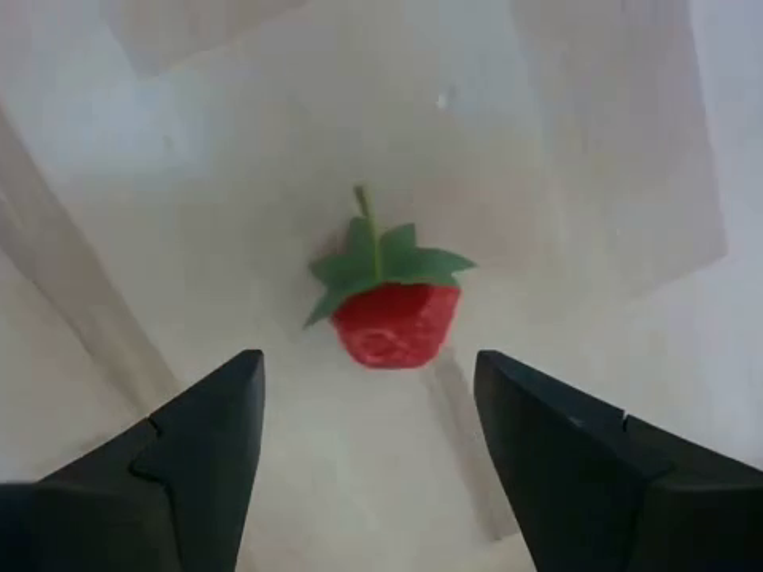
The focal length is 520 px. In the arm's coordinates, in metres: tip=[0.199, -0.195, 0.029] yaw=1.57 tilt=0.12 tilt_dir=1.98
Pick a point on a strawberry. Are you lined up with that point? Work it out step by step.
Strawberry: pixel (388, 304)
Where the gripper would land: (373, 344)
Gap right in the image ≈ 0.004 m
Gap up in the image ≈ 0.009 m
Image right, in the arm's axes = (cos(yaw), sin(yaw)) = (cos(1.57), sin(1.57)) = (0.001, 1.000)
Image up, in the arm's axes = (-sin(yaw), cos(yaw)) = (-1.000, 0.001)
Move = gap right × image right + gap up × image up = 0.004 × (0.001, 1.000) + 0.009 × (-1.000, 0.001) = (-0.009, 0.004) m
Goal = tip + move = (0.199, -0.195) + (-0.009, 0.004) = (0.190, -0.191) m
Distance to move = √((-0.009)² + 0.004²) = 0.010 m
Lined up (within 0.02 m)? 0.010 < 0.02, so yes
